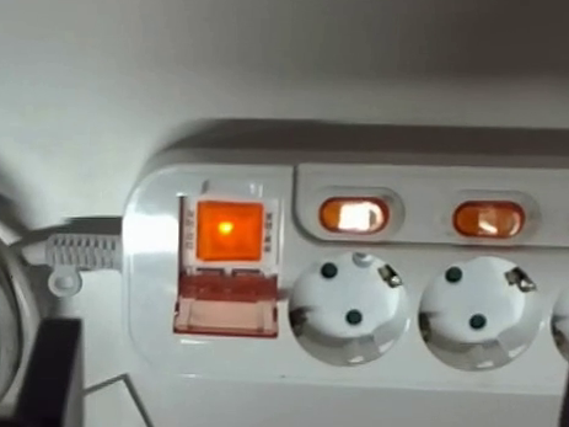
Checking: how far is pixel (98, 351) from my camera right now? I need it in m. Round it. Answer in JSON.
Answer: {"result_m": 0.34}
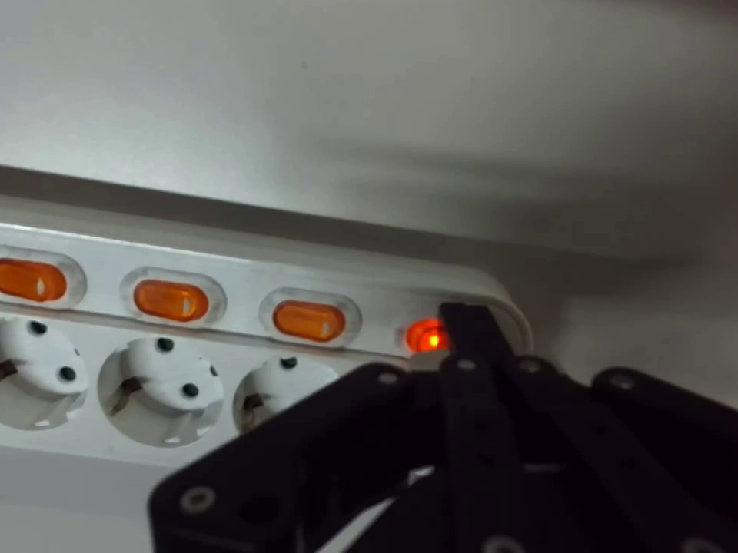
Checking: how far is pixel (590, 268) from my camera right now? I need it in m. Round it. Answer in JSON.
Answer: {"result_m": 0.21}
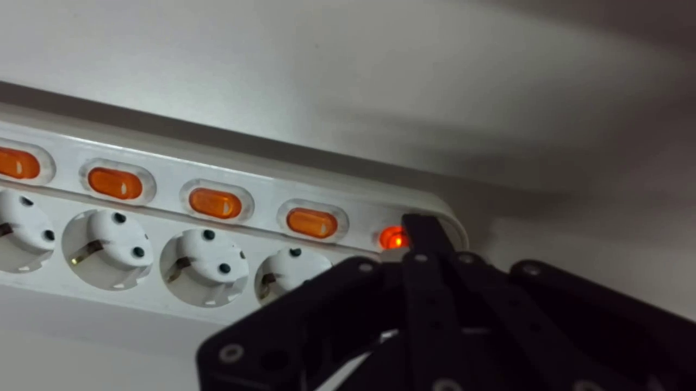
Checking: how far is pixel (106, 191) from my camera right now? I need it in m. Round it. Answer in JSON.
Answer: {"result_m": 0.17}
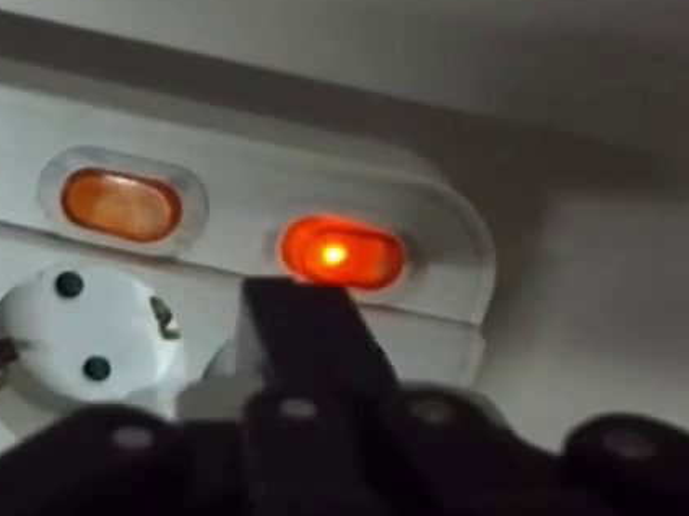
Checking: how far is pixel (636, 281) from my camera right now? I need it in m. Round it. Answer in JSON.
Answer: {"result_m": 0.28}
